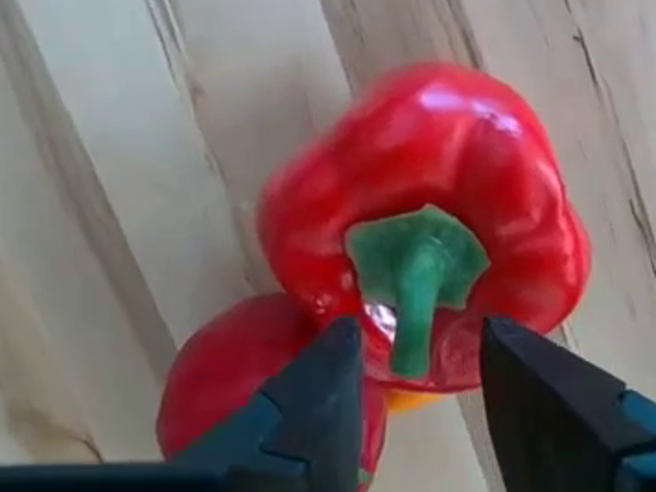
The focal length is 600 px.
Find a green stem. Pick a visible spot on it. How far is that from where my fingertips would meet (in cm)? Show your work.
Where the fingertips would meet: at (433, 340), depth ≈ 10.9 cm
Green stem: at (410, 281), depth ≈ 12.1 cm
Forward = object depth - fingertip depth = 12.1 - 10.9 = 1.2 cm
Right of the fingertips ≈ -0.4 cm
Down from the fingertips ≈ -1.0 cm
Straight-line distance = √(forward² + right² + down²) = √(1.2² + (-0.4)² + (-1.0)²) = 1.6 cm
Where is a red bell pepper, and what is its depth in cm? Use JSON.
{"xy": [419, 246], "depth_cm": 12.3}
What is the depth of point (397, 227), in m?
0.125
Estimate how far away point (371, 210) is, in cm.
12.5
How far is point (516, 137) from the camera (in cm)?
12.0
